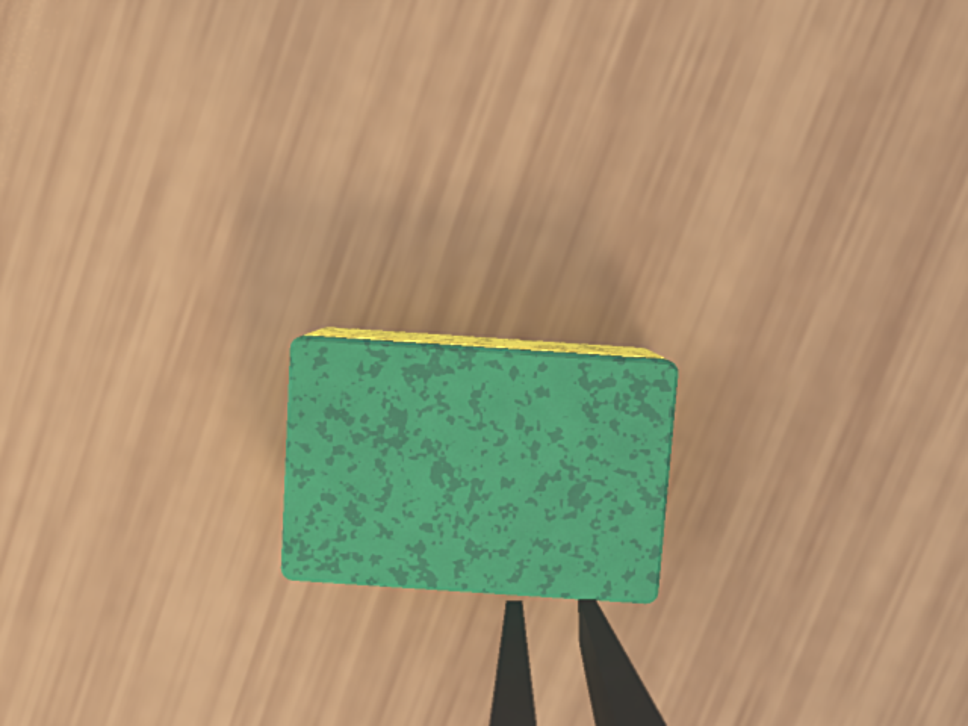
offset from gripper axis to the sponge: 1.4 centimetres to the left / 1.2 centimetres up
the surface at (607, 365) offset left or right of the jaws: 1.8 centimetres to the right
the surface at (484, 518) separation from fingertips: 5.8 centimetres
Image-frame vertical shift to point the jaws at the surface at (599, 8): up
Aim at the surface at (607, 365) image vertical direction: up
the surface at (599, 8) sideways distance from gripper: 1.9 centimetres to the right
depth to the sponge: 20.9 centimetres
